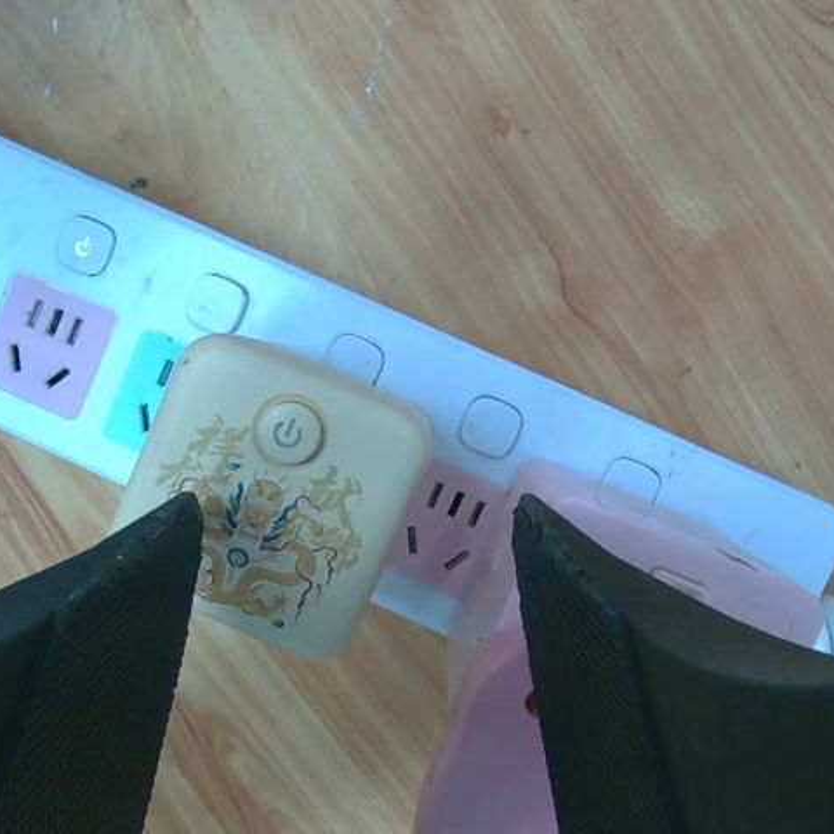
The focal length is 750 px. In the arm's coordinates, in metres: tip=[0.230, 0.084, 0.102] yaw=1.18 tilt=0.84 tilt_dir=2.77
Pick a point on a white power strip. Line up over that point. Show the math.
White power strip: pixel (150, 282)
Going straight down, the gripper lands at: (356, 508)
Gap right in the image ≈ -0.063 m
Gap up in the image ≈ 0.055 m
Image right, in the arm's axes = (cos(yaw), sin(yaw)) = (cos(1.18), sin(1.18)) = (0.381, 0.925)
Image up, in the arm's axes = (-sin(yaw), cos(yaw)) = (-0.925, 0.381)
Move = gap right * image right + gap up * image up = -0.063 * (0.381, 0.925) + 0.055 * (-0.925, 0.381) = (-0.075, -0.037) m
Goal = tip + move = (0.230, 0.084) + (-0.075, -0.037) = (0.155, 0.047) m
Length of the move = sqrt((-0.075)^2 + (-0.037)^2) = 0.084 m
Lined up to begin with (within 0.02 m)? 0.084 >= 0.02, so no
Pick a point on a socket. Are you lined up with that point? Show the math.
Socket: pixel (47, 339)
Going straight down, the gripper lands at: (356, 508)
Gap right in the image ≈ -0.093 m
Gap up in the image ≈ 0.039 m
Image right, in the arm's axes = (cos(yaw), sin(yaw)) = (cos(1.18), sin(1.18)) = (0.381, 0.925)
Image up, in the arm's axes = (-sin(yaw), cos(yaw)) = (-0.925, 0.381)
Move = gap right * image right + gap up * image up = -0.093 * (0.381, 0.925) + 0.039 * (-0.925, 0.381) = (-0.072, -0.071) m
Goal = tip + move = (0.230, 0.084) + (-0.072, -0.071) = (0.158, 0.013) m
Length of the move = sqrt((-0.072)^2 + (-0.071)^2) = 0.101 m
Lined up (within 0.02 m)? 0.101 >= 0.02, so no
